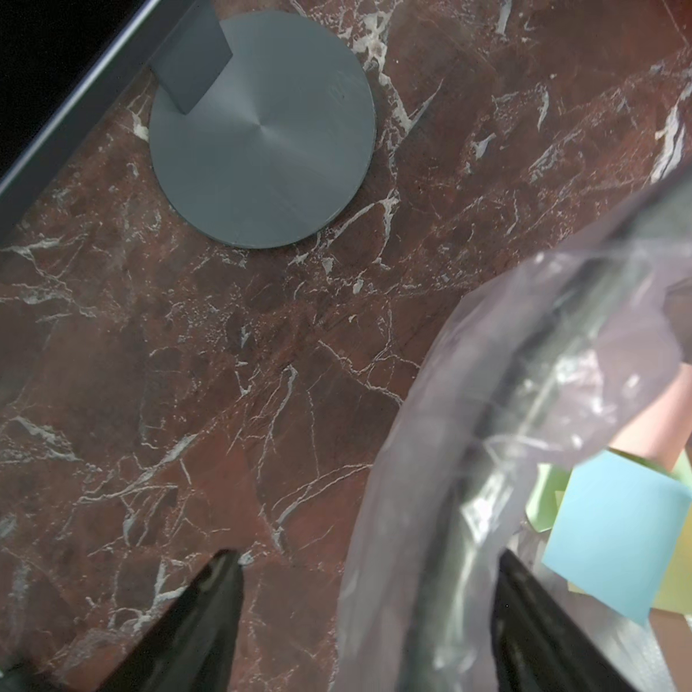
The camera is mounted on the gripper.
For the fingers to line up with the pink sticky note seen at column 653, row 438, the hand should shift 0.153 m to the right.
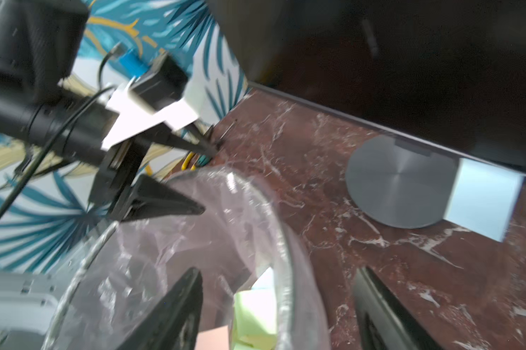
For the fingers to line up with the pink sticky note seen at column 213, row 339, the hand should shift 0.078 m to the left.
